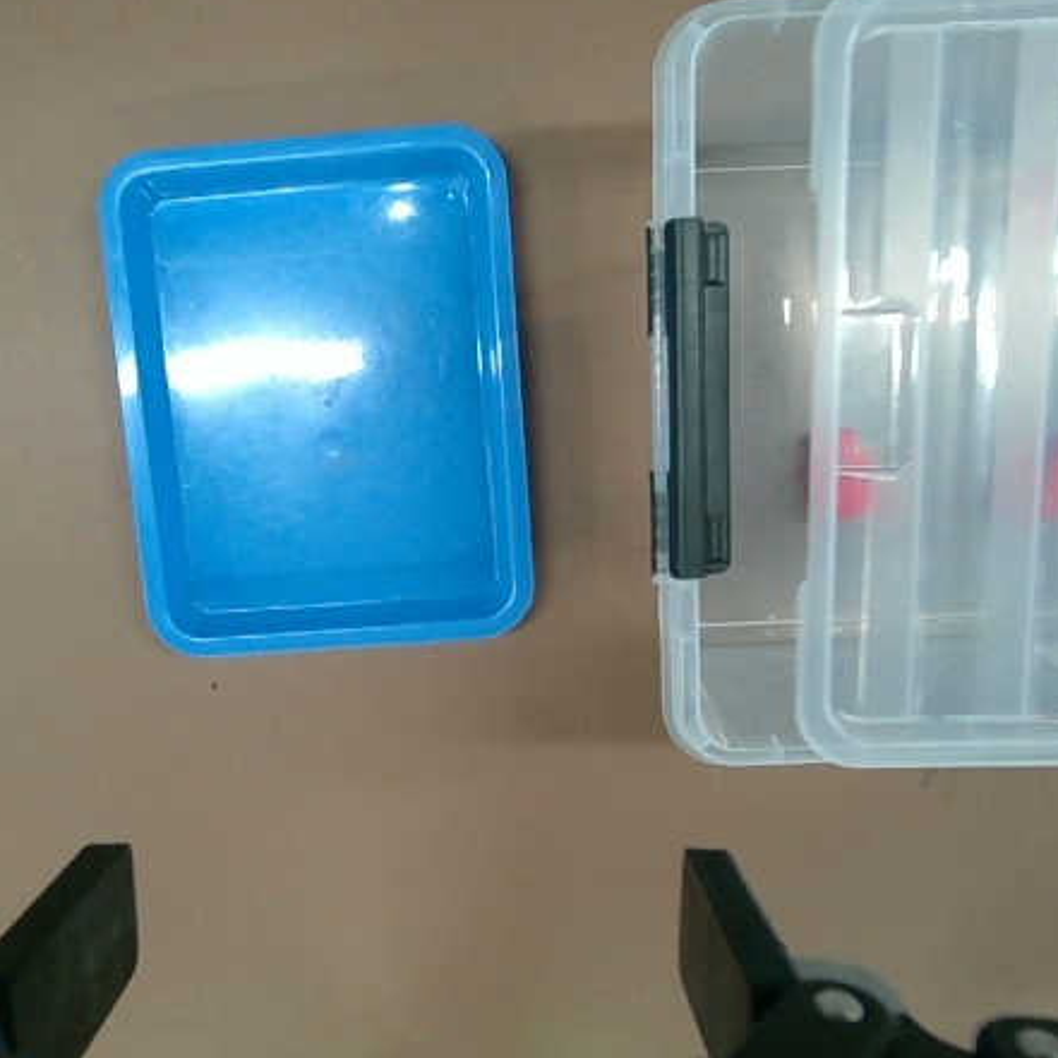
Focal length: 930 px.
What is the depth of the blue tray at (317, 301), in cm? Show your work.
Real size ≈ 32.7 cm
Edges: (299, 139), (337, 646)
Apparent size = sqrt((337 - 299)^2 + (646 - 139)^2) = 508 px
Depth = focal length * real size / apparent size = 930 * 32.7 / 508 = 59.9 cm
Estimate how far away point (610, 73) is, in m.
0.599
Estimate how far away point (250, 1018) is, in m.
0.701
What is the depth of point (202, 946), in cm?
69.3
